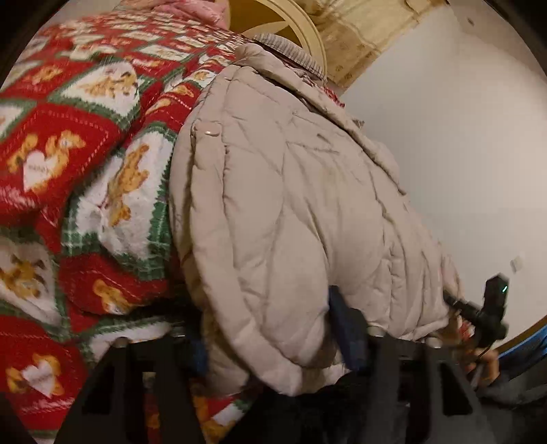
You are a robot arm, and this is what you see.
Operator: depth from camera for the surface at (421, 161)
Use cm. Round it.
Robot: About 139 cm.
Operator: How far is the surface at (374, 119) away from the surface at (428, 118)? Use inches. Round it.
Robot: About 26 in.
